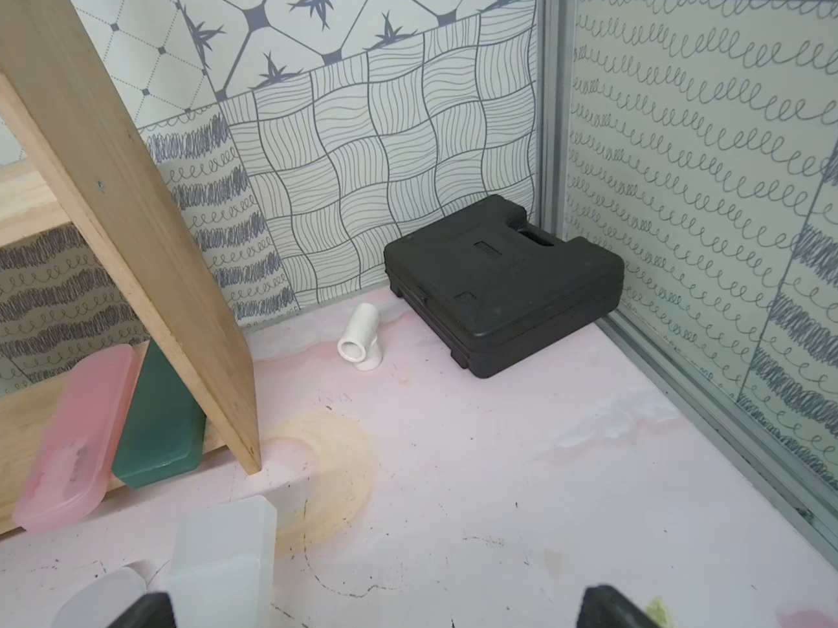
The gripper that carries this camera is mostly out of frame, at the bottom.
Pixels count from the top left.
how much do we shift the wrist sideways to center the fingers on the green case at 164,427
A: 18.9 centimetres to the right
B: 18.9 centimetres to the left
B

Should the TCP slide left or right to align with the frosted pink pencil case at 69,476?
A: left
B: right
A

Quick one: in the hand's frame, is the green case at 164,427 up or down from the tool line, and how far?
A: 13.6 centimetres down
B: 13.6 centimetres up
A

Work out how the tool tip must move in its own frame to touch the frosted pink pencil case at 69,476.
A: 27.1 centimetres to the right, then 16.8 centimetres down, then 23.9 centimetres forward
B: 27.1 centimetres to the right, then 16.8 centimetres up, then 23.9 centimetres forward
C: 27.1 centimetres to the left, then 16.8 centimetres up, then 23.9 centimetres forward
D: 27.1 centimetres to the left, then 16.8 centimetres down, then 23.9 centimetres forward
D

